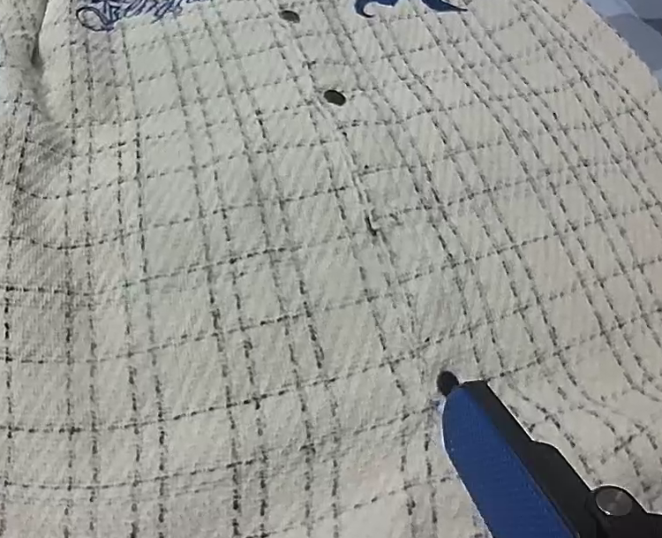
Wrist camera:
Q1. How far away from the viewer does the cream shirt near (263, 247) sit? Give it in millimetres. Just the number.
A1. 282

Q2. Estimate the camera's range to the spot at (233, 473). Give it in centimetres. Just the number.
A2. 23.0

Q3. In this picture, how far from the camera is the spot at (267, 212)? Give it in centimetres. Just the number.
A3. 29.2

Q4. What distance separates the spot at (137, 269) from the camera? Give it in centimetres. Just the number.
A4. 27.2

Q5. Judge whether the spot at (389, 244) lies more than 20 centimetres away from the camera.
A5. yes

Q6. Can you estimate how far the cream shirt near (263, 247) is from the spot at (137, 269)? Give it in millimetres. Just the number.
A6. 68

